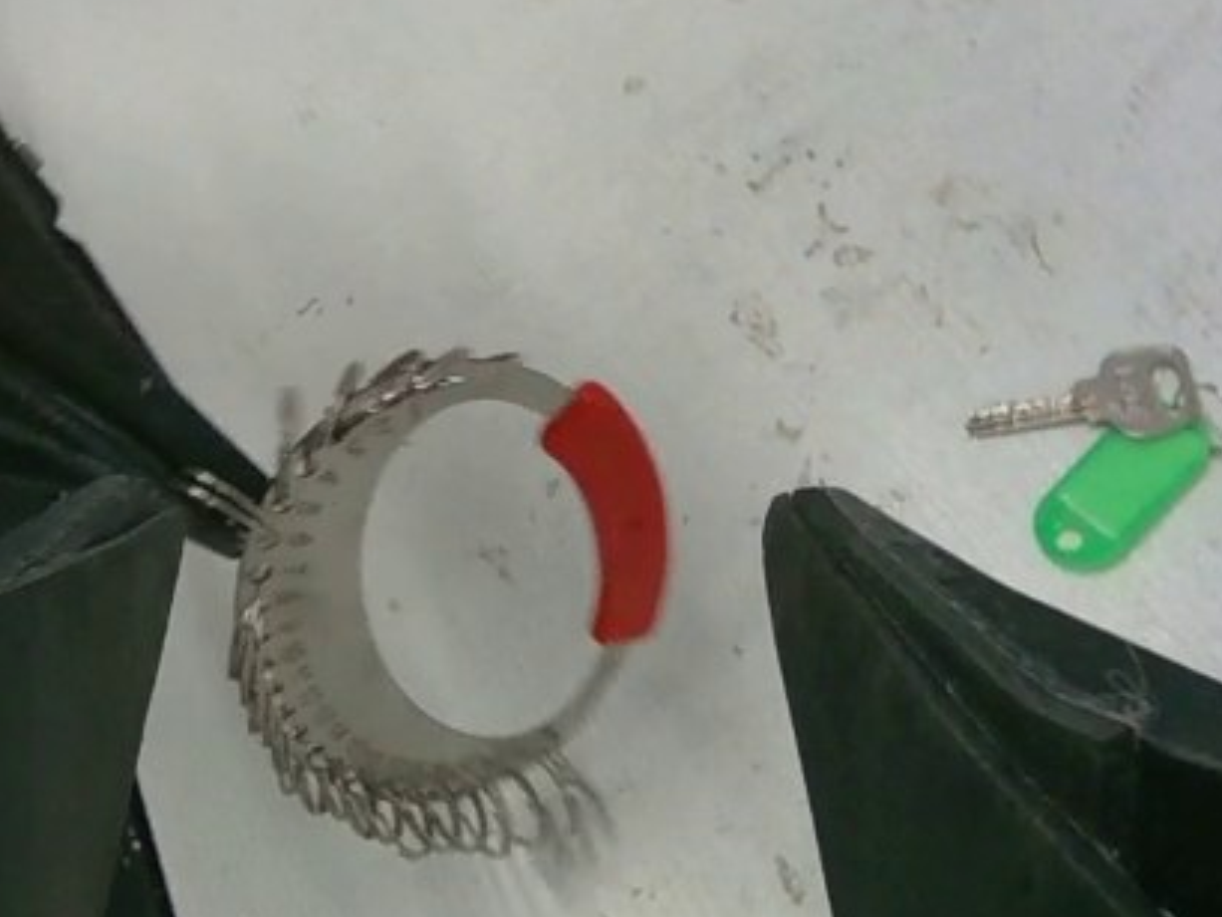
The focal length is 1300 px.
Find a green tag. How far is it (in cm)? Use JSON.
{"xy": [1127, 479], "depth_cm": 30.8}
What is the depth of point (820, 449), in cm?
34.5
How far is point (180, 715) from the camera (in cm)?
38.9
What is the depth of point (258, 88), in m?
0.499
